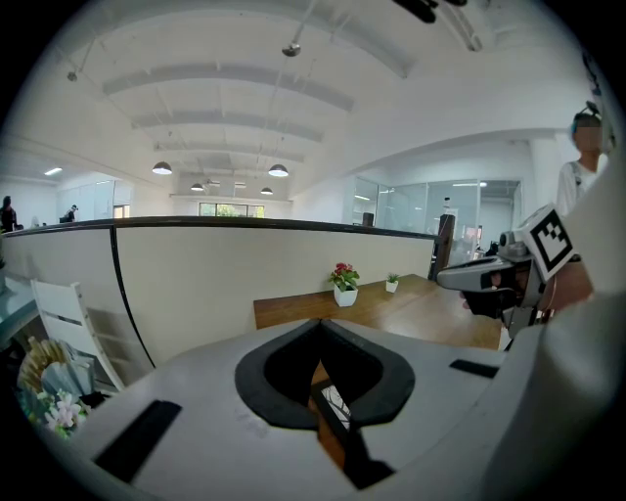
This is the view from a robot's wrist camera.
Question: I need the actual distance from the point at (262,134) to the point at (240,264), not the on-screen one. (in m) Number only.
Answer: 4.24

Question: For the point at (441,193) and the potted flower seen at (343,286), whose distance to the camera is larger?
Answer: point at (441,193)

Question: Camera distance of the point at (240,264), in m? Number only.
Answer: 0.45

Question: how far away is the point at (262,134) from the camera in this shot
(in m) Number only.
Answer: 3.20

Question: How much is the distance from the point at (244,303) to the potted flower seen at (343,286), in m? Number only.
Answer: 0.35

Question: Could you estimate how far the point at (384,133) is from the camera, in m? Number only.
Answer: 2.03

